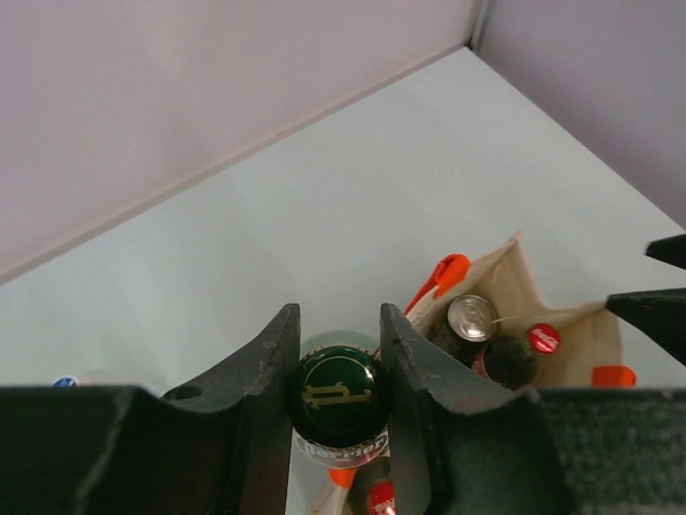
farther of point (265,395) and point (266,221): point (266,221)
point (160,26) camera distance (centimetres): 52.9
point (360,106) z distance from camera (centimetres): 80.8
